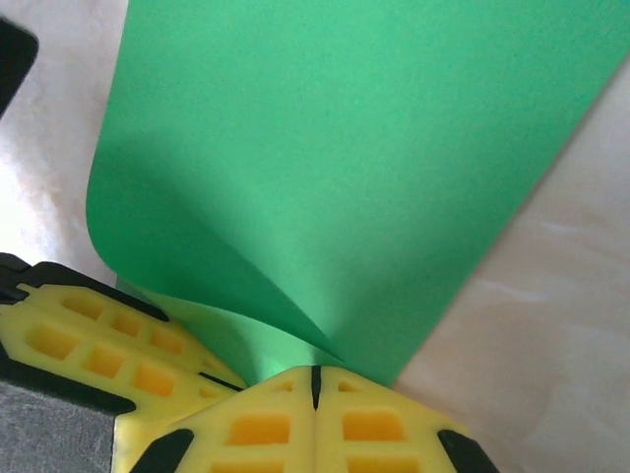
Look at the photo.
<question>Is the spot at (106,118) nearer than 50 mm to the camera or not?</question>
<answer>no</answer>
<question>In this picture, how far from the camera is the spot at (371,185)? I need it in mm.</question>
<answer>76</answer>
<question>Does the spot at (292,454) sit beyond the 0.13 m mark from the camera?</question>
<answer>no</answer>
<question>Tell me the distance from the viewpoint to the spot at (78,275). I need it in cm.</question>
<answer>11.7</answer>
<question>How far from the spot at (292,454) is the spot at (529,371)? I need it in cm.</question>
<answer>4.4</answer>
